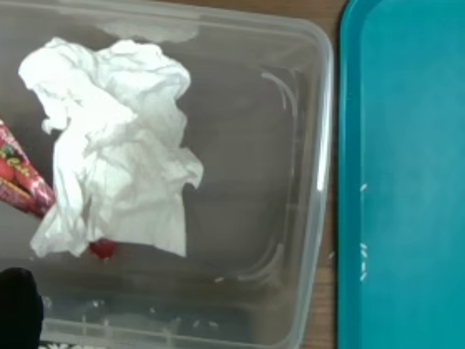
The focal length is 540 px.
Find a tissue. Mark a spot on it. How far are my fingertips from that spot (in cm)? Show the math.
Where the fingertips would meet: pixel (295, 298), depth ~ 9.5 cm
Tissue: pixel (108, 90), depth ~ 35.0 cm
Forward = object depth - fingertip depth = 35.0 - 9.5 = 25.5 cm
Right of the fingertips ~ -12.4 cm
Down from the fingertips ~ -4.5 cm
Distance = sqrt(forward**2 + right**2 + down**2) = sqrt(25.5**2 + (-12.4)**2 + (-4.5)**2) = 28.7 cm
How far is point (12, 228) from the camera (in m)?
0.39
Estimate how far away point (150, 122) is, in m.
0.36
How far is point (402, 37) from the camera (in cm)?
39.2
